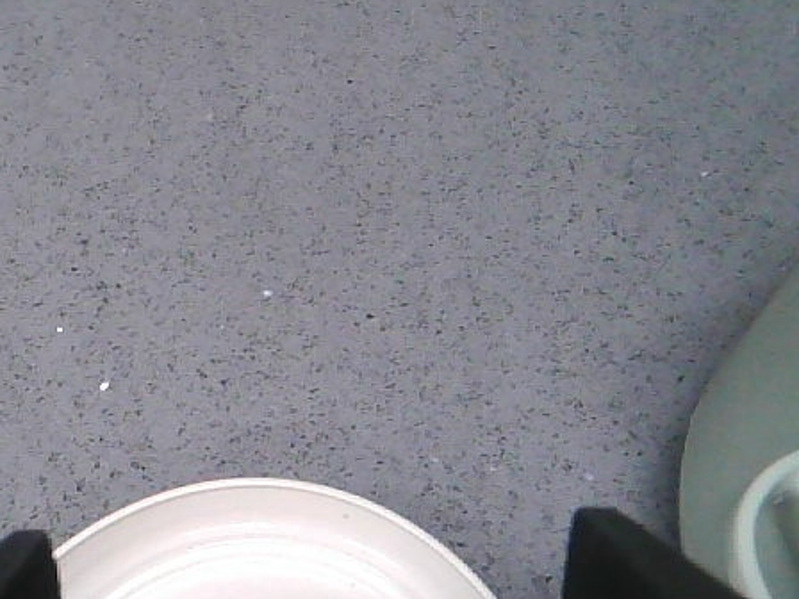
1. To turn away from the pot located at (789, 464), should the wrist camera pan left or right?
Left.
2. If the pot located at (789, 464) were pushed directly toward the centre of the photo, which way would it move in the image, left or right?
Left.
